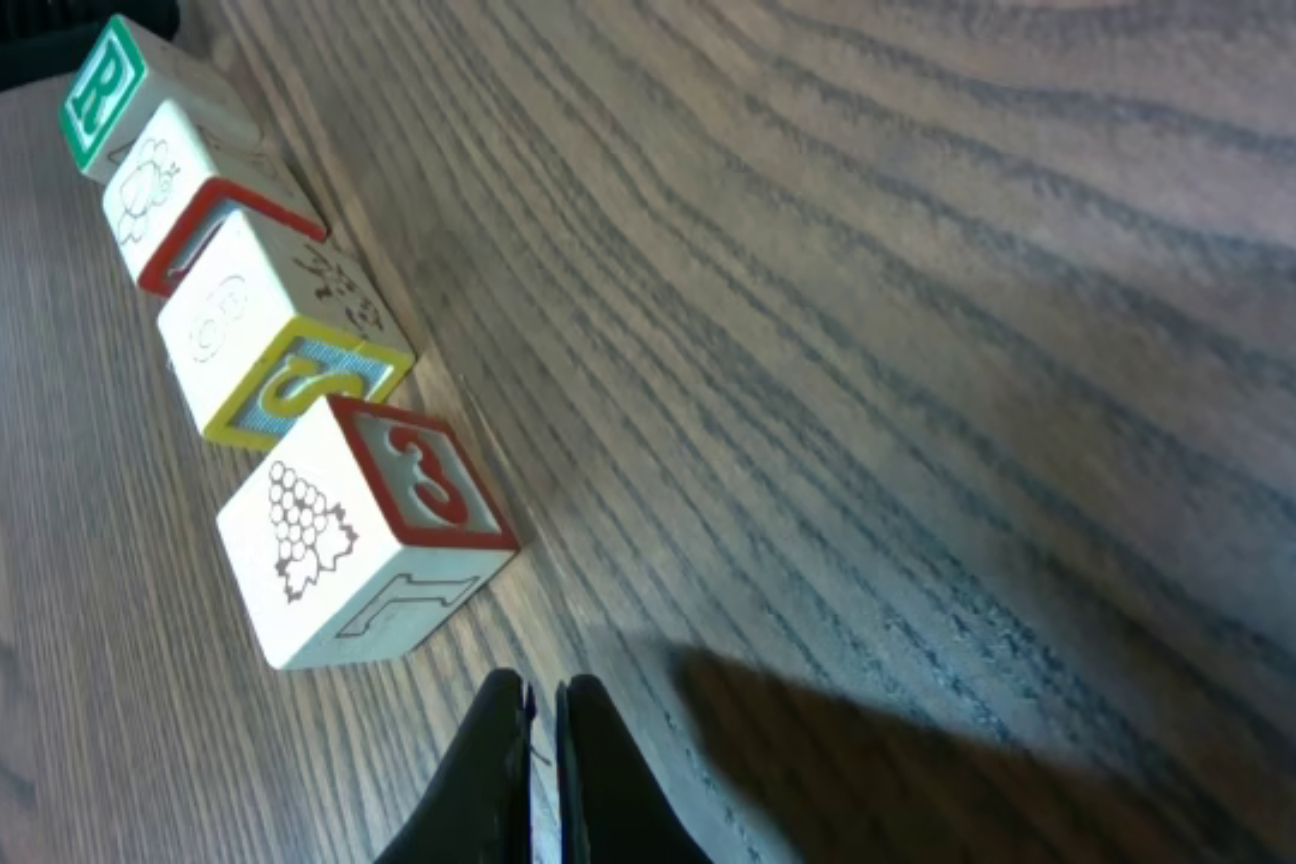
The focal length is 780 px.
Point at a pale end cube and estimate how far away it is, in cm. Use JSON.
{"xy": [366, 536], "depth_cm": 10.9}
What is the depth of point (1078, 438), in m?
0.091
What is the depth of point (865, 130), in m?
0.111
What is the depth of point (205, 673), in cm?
16.9
